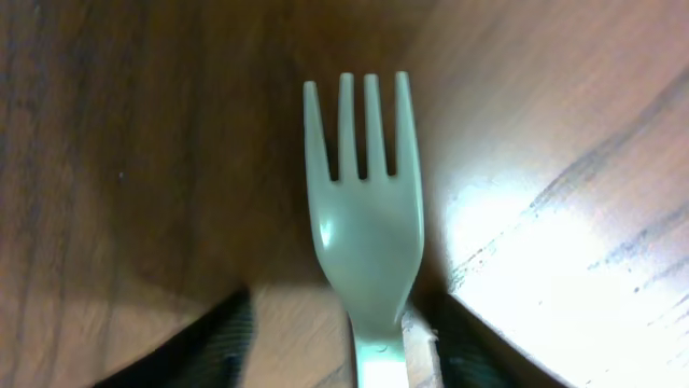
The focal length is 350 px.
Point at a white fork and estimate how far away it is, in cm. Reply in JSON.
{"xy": [367, 211], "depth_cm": 7.7}
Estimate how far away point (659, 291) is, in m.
0.09
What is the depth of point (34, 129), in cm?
7.7
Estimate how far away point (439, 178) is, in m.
0.08
